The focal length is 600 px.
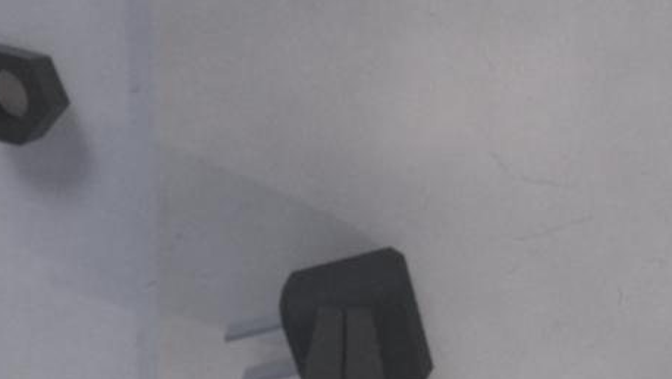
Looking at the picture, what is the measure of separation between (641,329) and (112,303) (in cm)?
13.8

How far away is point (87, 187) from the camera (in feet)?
0.48

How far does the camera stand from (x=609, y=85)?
0.14 metres

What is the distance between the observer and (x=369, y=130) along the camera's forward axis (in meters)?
0.14

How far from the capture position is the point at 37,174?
14.6 centimetres

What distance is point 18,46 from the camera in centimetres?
13.8

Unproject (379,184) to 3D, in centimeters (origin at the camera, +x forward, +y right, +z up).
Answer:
(14.3, 1.0, 0.1)

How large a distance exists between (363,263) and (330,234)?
0.049 feet

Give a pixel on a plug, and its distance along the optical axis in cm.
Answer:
(347, 290), 12.9 cm

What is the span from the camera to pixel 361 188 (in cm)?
14.4

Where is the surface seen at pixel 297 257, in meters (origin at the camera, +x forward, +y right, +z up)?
(0.149, -0.010, -0.017)

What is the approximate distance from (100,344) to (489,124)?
0.375 feet

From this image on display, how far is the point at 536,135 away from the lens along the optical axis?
0.14m

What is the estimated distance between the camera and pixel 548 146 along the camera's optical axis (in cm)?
14.0

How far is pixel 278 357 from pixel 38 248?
66 mm
